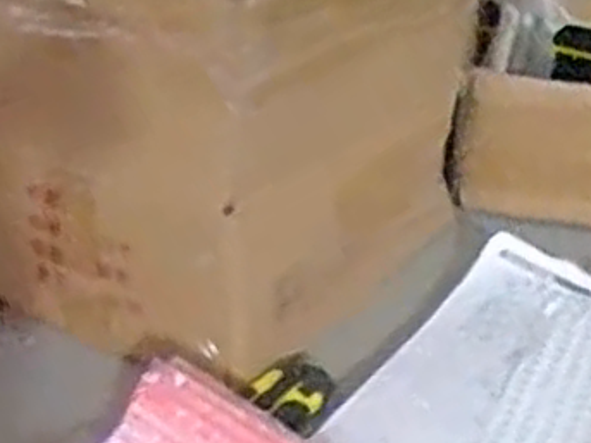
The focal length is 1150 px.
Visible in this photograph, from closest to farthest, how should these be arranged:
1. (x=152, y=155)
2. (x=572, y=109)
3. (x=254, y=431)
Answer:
(x=254, y=431) → (x=152, y=155) → (x=572, y=109)

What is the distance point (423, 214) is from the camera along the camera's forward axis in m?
0.921

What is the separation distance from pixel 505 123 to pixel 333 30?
0.273 m

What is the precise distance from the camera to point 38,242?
0.760m

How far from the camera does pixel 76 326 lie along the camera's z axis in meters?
0.764

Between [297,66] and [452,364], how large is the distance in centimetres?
21.8

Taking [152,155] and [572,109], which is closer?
[152,155]

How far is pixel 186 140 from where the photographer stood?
0.678 m

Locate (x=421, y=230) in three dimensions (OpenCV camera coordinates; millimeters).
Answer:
(101, 7, 921)

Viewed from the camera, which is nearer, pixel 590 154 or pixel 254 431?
pixel 254 431

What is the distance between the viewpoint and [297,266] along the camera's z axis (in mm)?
720

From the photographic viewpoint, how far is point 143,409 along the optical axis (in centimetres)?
62.1

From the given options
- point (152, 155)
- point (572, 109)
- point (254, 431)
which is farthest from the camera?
point (572, 109)

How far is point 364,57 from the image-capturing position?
2.482ft

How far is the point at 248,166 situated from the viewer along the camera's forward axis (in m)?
0.667

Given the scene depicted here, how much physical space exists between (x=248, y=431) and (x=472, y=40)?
0.416 meters

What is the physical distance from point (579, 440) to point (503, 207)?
30.8 centimetres

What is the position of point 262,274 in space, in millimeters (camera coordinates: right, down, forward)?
(-20, 33, 714)

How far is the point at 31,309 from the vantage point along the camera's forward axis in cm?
78.3

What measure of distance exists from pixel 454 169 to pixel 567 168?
0.092 m

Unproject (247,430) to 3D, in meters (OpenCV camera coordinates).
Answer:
(-0.026, 0.110, 0.608)

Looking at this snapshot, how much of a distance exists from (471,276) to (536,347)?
0.270ft
